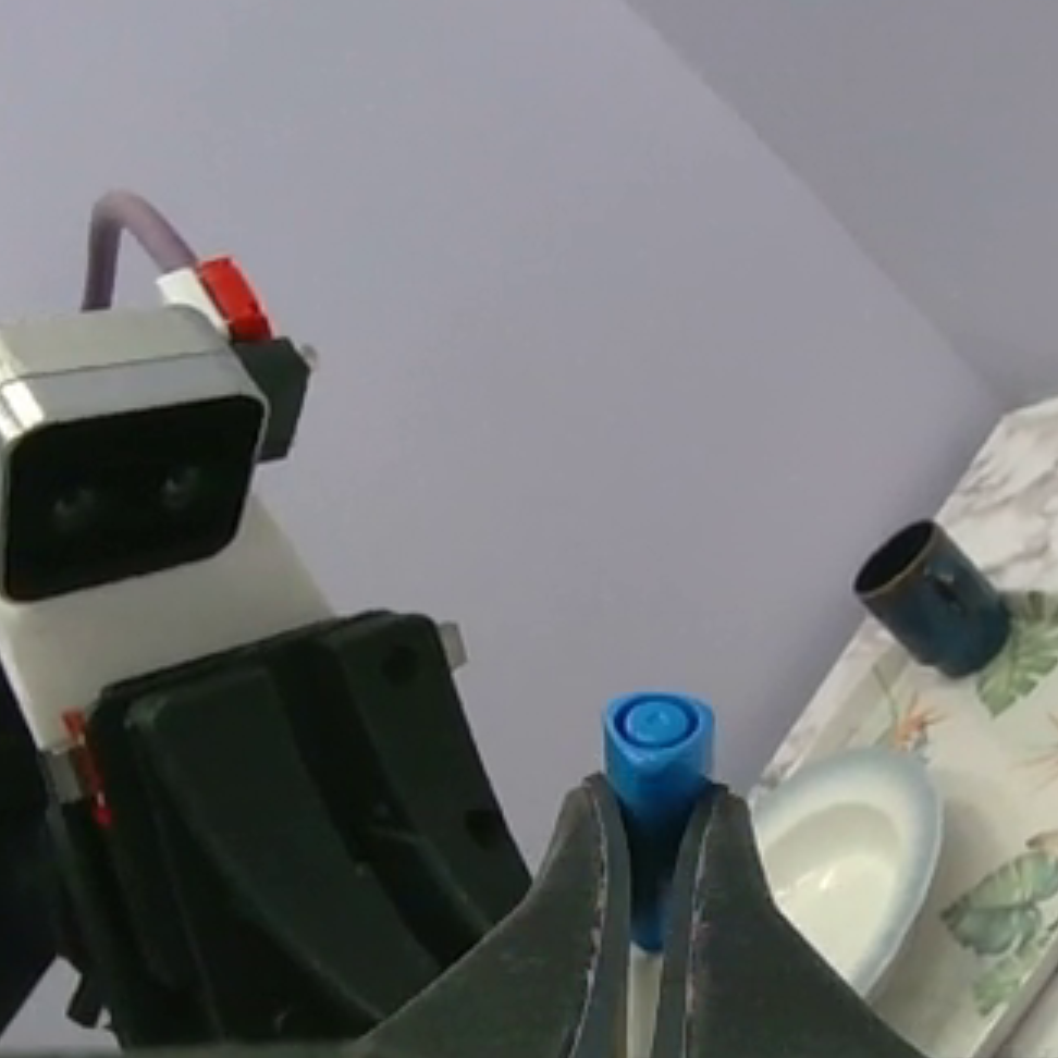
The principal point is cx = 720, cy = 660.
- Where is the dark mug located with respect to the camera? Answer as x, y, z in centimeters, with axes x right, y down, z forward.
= (11.2, -4.2, 72.7)
